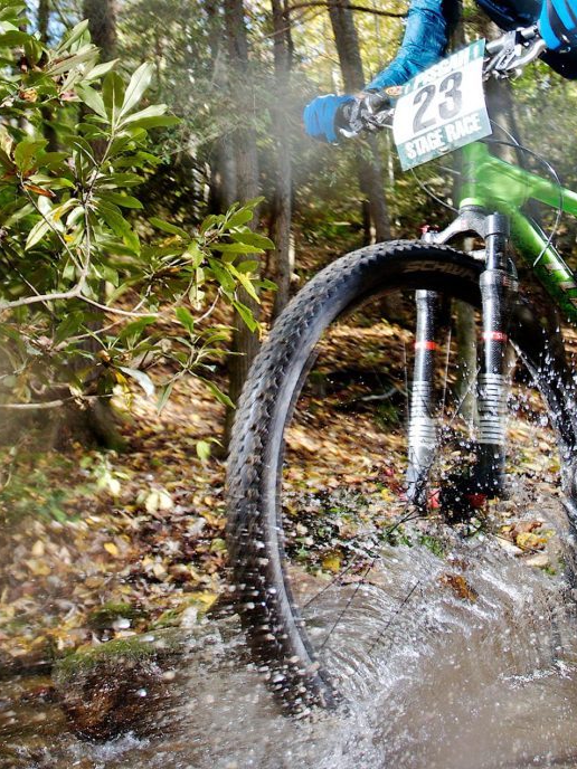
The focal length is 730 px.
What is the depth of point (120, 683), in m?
1.892
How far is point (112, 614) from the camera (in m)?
2.686
